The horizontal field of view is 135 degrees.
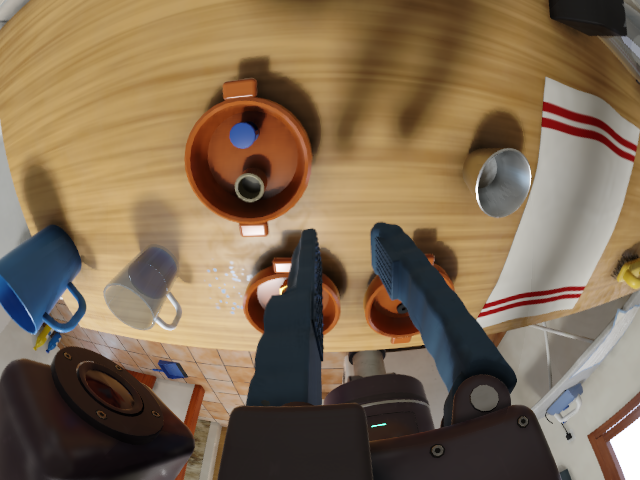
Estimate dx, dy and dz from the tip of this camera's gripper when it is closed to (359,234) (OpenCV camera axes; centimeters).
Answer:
(4.5, -1.3, 10.1)

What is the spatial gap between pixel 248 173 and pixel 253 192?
0.097ft

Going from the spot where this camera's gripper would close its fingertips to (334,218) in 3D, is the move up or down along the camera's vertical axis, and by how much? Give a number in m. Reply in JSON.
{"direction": "up", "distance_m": 0.030}

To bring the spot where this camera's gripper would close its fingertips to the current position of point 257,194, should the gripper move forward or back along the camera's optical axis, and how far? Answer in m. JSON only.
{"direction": "forward", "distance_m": 0.055}

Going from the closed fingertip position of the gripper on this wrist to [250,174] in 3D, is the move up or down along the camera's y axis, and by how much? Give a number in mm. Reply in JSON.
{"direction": "up", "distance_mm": 67}

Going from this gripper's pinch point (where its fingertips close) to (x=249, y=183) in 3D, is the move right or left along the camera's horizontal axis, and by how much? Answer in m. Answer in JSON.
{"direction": "left", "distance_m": 0.071}

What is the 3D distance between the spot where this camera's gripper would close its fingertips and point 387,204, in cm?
11.9

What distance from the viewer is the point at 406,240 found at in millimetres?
164

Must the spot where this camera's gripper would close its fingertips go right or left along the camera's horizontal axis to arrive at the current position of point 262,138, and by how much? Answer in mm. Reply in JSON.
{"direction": "left", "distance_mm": 55}

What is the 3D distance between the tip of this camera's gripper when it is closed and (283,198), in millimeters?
87

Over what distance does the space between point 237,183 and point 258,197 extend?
0.080 ft

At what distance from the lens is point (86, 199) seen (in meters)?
0.270

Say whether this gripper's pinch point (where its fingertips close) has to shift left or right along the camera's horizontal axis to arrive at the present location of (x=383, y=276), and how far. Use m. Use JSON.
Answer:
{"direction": "right", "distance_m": 0.042}

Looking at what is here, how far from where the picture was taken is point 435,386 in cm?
150.6

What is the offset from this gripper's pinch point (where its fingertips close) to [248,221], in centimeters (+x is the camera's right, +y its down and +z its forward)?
(-6.9, -2.4, 5.2)

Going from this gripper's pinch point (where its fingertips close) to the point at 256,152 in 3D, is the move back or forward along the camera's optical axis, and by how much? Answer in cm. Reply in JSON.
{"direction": "forward", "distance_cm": 4.6}

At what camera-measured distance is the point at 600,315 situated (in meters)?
0.848

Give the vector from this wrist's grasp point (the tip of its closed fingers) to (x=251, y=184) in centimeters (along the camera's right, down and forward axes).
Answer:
(-6.9, -6.2, 5.8)

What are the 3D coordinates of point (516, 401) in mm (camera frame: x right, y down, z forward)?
(1515, 1245, 1437)

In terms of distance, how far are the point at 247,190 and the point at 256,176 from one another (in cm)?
2.9
